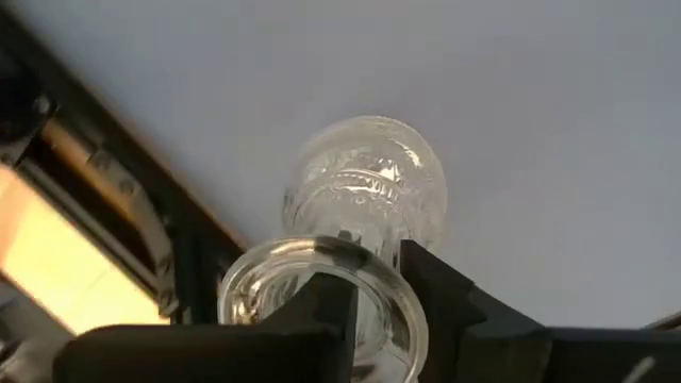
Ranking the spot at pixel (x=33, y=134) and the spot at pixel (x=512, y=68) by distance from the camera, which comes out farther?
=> the spot at pixel (x=33, y=134)
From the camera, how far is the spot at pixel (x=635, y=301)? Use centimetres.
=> 20.2 cm
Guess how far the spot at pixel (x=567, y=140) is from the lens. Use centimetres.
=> 17.6 cm
